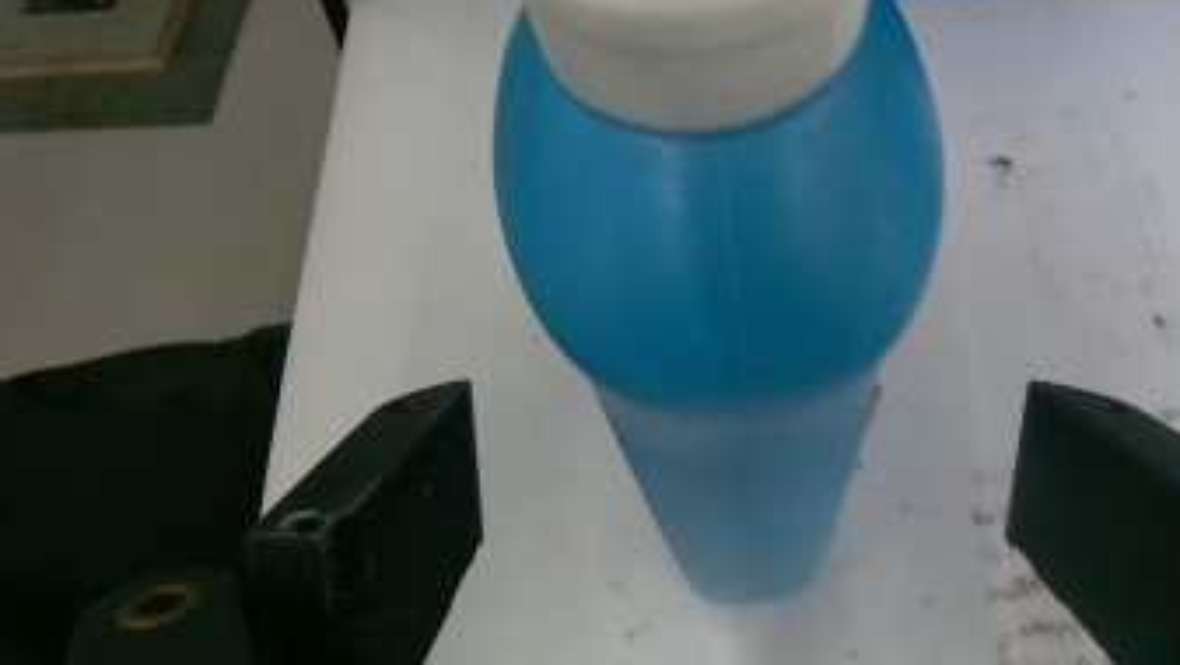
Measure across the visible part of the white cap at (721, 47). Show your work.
Physical size ≈ 2.7 cm
Edge pixels: (544, 47), (852, 47)
Size in the image = 852 - 544 = 308 px
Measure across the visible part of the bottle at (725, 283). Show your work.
Physical size ≈ 4.4 cm
Edge pixels: (523, 283), (922, 283)
Size in the image = 922 - 523 = 399 px
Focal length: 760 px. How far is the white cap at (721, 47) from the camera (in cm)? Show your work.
Depth = focal length * physical size / size in the image = 760 * 2.7 / 308 = 6.7 cm
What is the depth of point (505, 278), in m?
0.271
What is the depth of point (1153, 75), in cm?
28.1
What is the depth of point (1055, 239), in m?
0.257
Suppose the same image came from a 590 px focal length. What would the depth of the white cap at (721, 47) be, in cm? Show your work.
Depth = focal length * physical size / size in the image = 590 * 2.7 / 308 = 5.2 cm
